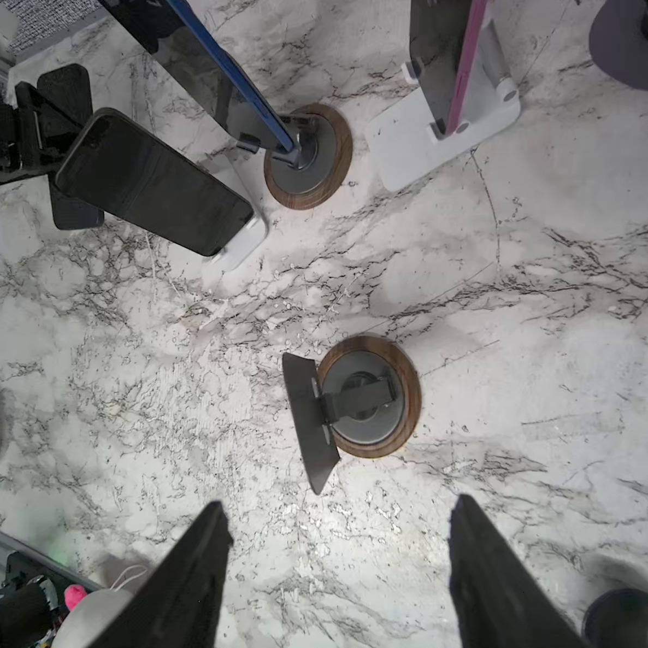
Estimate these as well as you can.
### In this image, is the phone at pixel x=123, y=171 narrower than 4cm?
[A] Yes
[B] No
[B] No

### How far would I have to move to get from the white stand at pixel x=407, y=148 to the phone at pixel x=123, y=171 in a straight line?
[A] 10cm
[B] 22cm
[C] 5cm
[D] 47cm
[B] 22cm

### What's the camera's distance to the white stand at pixel x=407, y=148?
[A] 60cm
[B] 30cm
[B] 30cm

